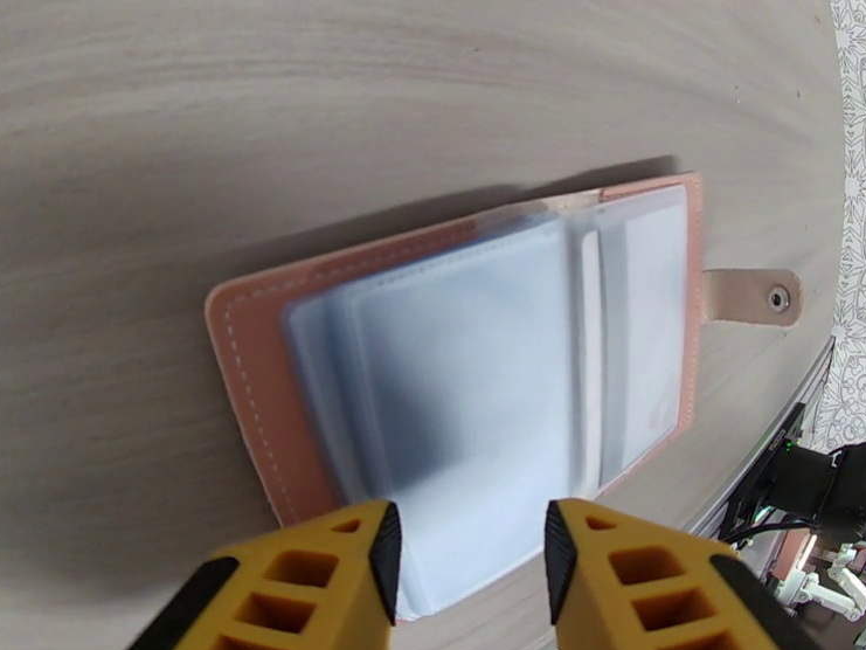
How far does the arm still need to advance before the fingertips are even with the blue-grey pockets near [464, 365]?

0.024 m

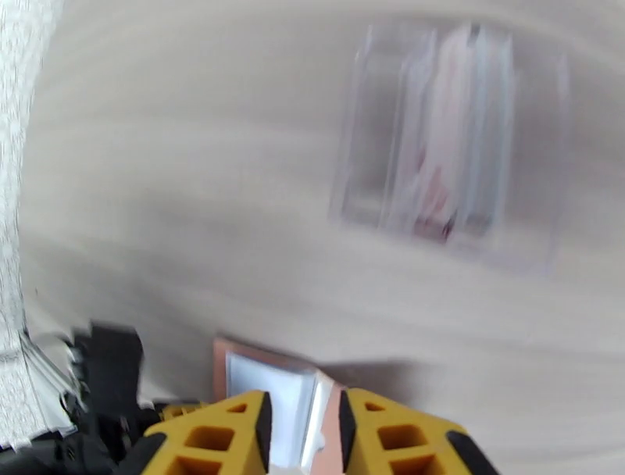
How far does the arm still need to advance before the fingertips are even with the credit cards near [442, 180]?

0.066 m

